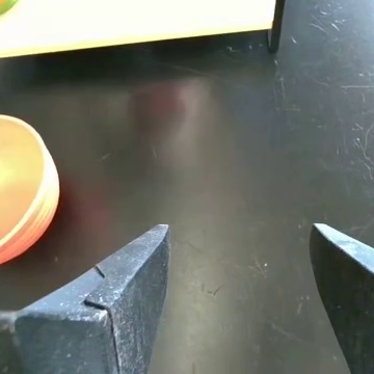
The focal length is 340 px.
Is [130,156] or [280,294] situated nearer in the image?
[280,294]

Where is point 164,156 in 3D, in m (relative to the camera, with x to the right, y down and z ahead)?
(-0.023, -0.034, 0.373)

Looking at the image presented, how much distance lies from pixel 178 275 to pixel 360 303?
0.819 ft

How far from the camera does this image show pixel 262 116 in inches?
14.70

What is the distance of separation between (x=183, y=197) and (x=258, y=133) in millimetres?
108

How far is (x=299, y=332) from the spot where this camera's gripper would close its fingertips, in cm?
20.7

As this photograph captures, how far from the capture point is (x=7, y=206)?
0.37 m

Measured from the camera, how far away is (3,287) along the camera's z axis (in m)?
0.34

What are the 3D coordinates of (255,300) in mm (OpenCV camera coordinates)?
(60, 99, 290)

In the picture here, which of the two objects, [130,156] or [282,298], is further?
[130,156]

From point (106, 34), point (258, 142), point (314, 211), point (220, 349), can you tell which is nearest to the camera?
point (220, 349)

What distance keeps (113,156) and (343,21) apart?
0.34m

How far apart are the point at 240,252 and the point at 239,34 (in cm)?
29.3

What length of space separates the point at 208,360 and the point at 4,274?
0.706 ft

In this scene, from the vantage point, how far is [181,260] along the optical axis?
1.045 feet

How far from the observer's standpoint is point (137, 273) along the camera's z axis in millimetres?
74

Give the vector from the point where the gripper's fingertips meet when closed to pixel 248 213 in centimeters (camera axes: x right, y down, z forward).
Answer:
(4.1, 0.7, 21.9)

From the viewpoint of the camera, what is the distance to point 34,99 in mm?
449

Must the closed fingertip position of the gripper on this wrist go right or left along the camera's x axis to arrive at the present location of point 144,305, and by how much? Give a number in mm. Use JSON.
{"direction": "left", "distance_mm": 30}

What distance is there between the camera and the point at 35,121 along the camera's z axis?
1.415 ft

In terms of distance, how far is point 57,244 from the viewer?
0.35 metres

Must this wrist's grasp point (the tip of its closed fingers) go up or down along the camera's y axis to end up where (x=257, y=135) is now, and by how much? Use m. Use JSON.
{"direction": "up", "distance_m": 0.075}

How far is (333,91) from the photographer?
371 mm

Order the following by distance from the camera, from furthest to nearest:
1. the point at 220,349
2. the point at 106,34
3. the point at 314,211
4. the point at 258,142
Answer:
the point at 106,34
the point at 258,142
the point at 314,211
the point at 220,349

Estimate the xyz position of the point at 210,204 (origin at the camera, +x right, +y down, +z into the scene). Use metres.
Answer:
(0.024, 0.018, 0.338)

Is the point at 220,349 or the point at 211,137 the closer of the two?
the point at 220,349

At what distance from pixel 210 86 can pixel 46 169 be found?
0.687 ft
